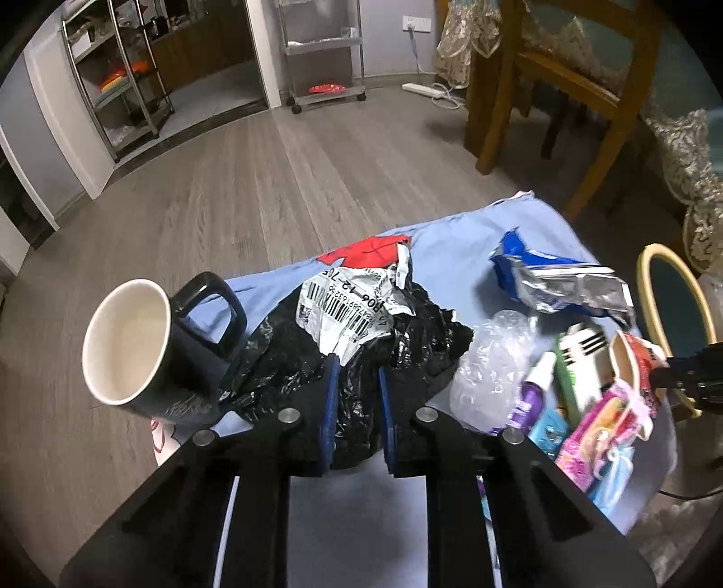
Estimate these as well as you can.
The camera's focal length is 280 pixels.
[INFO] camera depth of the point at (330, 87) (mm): 997
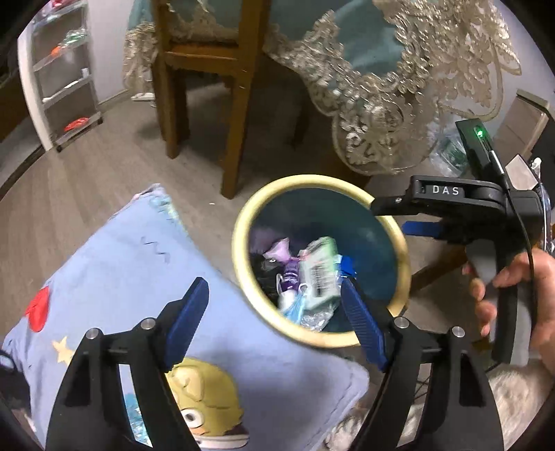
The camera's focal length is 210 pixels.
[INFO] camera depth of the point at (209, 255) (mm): 524
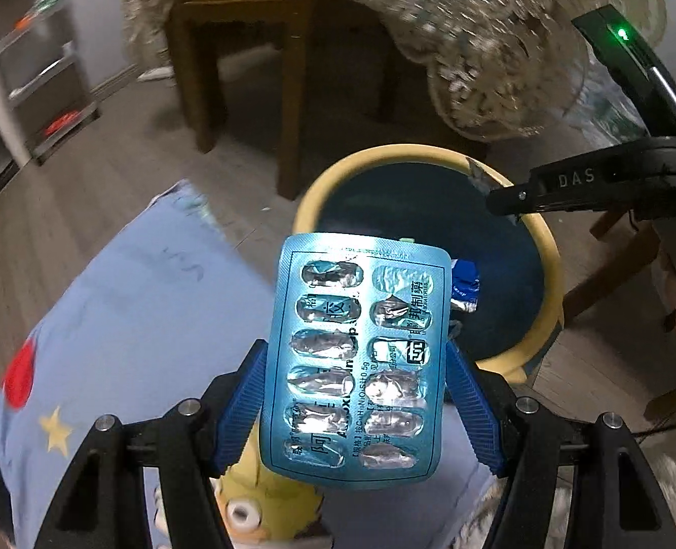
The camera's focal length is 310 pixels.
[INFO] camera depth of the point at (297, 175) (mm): 590
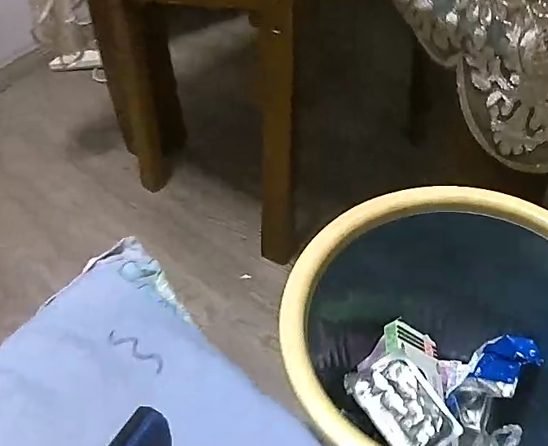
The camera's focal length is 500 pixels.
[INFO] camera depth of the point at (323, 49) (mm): 1258
